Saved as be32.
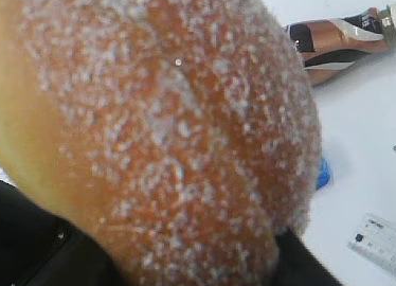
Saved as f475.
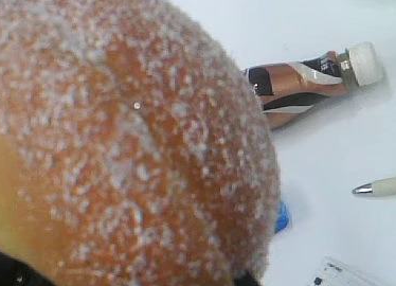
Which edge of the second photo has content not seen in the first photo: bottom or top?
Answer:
Top
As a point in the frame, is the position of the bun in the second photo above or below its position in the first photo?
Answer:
Below
